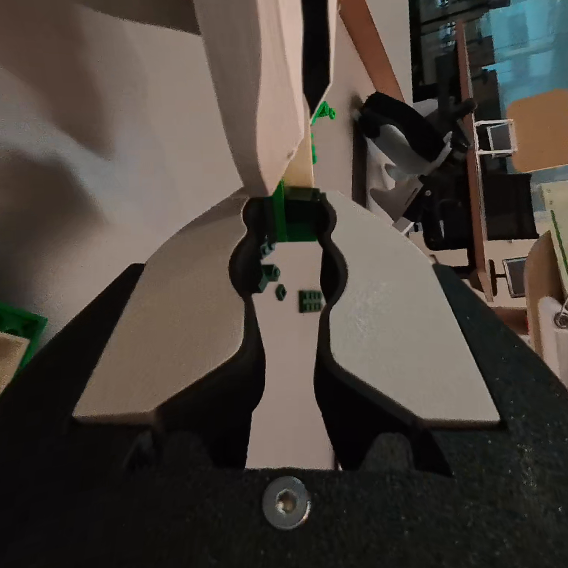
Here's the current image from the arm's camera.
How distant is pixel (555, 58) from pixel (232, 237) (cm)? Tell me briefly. The distance of pixel (232, 237) from pixel (555, 58) is about 500.1cm.
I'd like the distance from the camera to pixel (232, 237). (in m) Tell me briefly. The camera is separated from pixel (232, 237) by 0.101m.
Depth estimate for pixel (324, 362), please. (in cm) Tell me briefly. Pixel (324, 362) is at a depth of 7.5cm.
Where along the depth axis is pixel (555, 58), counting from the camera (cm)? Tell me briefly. Looking through the camera, pixel (555, 58) is about 363.4cm away.
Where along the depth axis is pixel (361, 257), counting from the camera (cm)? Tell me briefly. Pixel (361, 257) sits 9.6cm from the camera.
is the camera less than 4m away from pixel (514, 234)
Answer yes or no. Yes
